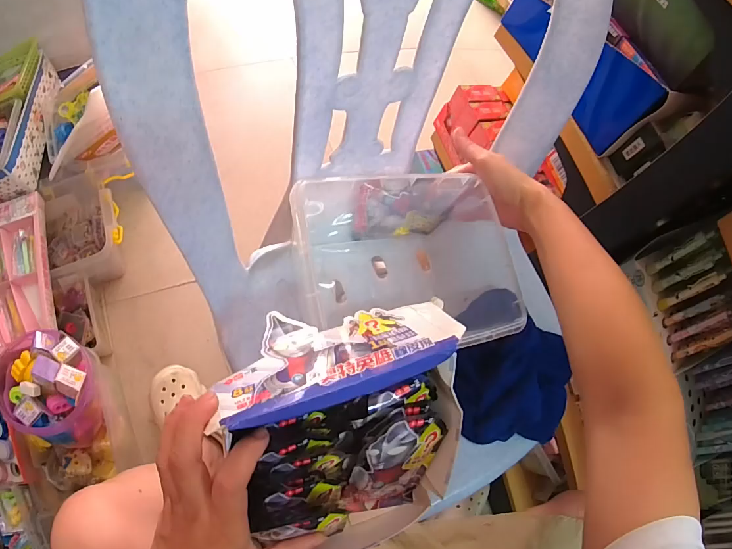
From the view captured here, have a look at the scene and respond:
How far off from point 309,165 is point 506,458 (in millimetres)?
382

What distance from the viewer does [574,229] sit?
307mm

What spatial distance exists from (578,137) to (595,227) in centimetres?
10.9

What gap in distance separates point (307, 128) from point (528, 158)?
261 mm

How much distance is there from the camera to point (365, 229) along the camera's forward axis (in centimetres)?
45.5

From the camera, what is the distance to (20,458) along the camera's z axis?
43.6 cm

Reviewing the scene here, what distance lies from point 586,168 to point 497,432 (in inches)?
12.20

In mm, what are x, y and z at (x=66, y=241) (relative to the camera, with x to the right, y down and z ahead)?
(-621, -58, 675)

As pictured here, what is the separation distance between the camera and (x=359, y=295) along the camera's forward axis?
0.45 metres

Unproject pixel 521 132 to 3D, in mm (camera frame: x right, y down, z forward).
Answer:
(180, -155, 414)

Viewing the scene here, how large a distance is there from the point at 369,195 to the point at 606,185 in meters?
0.28

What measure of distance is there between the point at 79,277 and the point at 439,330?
0.68 m

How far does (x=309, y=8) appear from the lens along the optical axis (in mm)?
235

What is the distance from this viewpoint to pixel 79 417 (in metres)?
0.45

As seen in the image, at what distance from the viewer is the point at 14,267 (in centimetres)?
52.0

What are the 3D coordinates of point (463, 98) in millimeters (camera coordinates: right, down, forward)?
(163, -274, 591)

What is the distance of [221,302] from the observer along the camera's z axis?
35.0cm

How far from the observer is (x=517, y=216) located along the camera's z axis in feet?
1.21
